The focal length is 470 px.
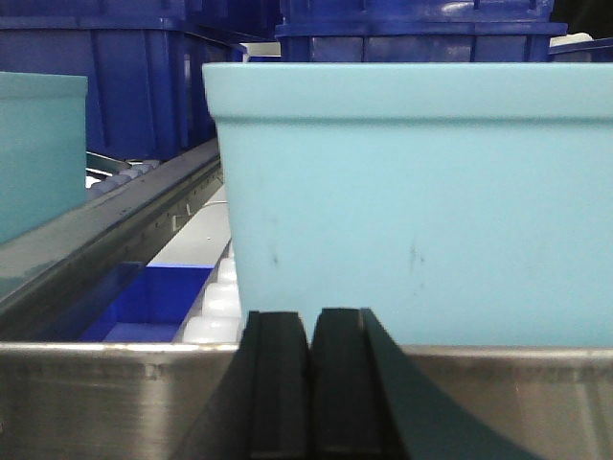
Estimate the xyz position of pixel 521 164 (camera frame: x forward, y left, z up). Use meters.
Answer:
(0.176, -0.079, 0.018)

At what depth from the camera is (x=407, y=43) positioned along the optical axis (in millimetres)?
589

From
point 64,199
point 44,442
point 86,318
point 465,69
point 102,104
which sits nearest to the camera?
point 465,69

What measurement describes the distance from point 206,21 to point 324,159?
51.3 cm

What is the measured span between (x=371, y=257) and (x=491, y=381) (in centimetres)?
7.5

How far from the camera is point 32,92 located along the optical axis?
12.91 inches

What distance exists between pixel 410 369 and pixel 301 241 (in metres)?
0.106

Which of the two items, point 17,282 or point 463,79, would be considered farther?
point 17,282

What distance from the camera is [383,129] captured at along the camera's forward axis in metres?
0.167

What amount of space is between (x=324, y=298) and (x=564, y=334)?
0.361 ft

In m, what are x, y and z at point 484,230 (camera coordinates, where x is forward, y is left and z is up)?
(0.189, -0.071, -0.006)

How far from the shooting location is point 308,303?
208 millimetres

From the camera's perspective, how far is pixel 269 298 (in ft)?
0.675

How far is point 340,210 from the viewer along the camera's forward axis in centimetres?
17.8

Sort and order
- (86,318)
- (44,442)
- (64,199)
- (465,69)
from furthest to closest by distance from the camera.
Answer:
(64,199) → (86,318) → (44,442) → (465,69)

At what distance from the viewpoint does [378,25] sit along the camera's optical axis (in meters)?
0.582

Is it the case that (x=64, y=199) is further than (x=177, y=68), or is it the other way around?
(x=177, y=68)

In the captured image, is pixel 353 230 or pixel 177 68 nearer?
pixel 353 230

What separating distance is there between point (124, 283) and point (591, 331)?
30.2cm

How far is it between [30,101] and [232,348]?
0.243m

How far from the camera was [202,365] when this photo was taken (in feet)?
0.662

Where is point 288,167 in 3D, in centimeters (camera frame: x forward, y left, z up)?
(17.2, 0.6, 1.7)

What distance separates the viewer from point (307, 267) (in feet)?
0.648
